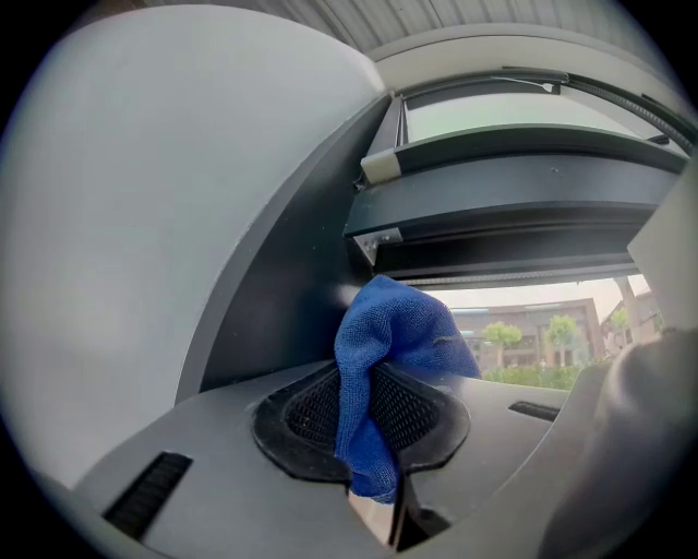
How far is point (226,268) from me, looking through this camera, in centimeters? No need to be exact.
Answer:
9 cm.
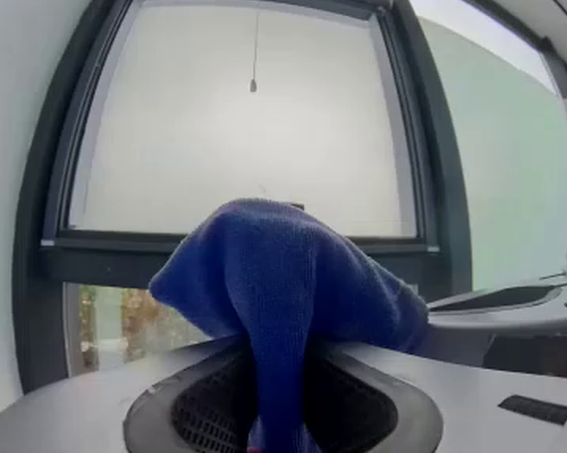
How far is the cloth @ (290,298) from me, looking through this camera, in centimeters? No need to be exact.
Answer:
9 cm.
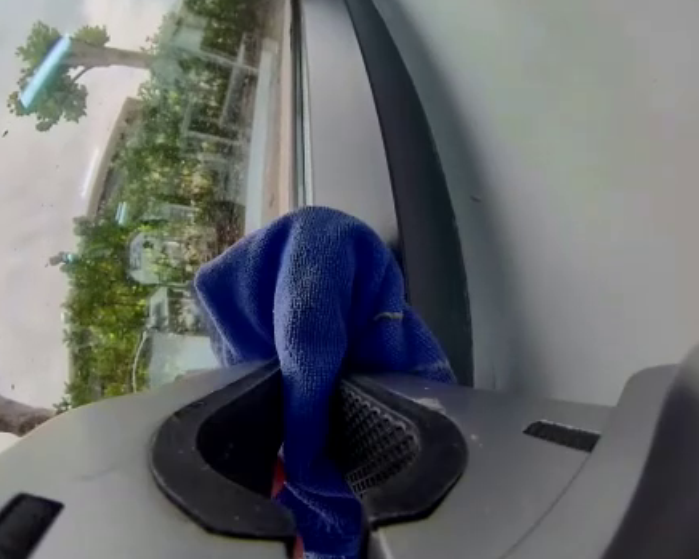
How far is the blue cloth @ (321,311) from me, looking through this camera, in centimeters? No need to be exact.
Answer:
9 cm.
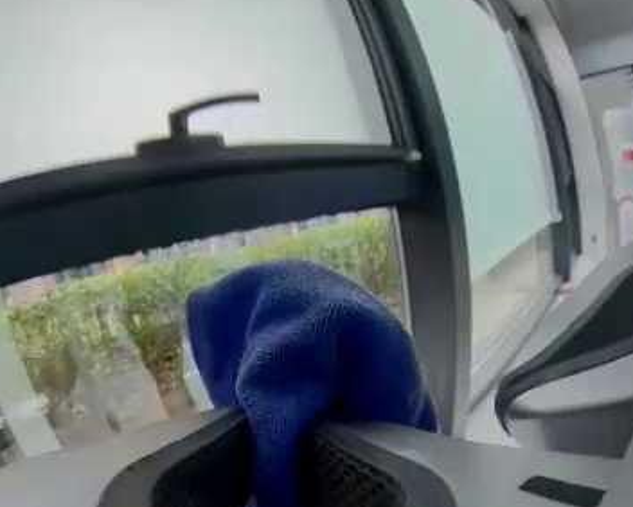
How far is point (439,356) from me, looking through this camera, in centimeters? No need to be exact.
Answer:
56 cm.
